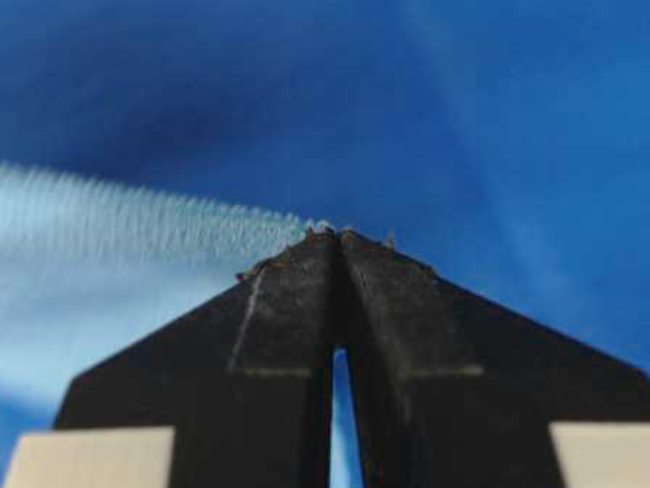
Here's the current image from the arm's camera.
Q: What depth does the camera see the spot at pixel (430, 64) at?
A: 34.6cm from the camera.
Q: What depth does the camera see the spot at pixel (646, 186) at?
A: 32.7cm from the camera.
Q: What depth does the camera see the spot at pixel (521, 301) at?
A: 32.1cm from the camera.
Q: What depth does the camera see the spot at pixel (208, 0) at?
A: 36.0cm from the camera.
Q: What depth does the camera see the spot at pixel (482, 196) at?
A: 33.1cm from the camera.
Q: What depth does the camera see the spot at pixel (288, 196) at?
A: 33.7cm from the camera.
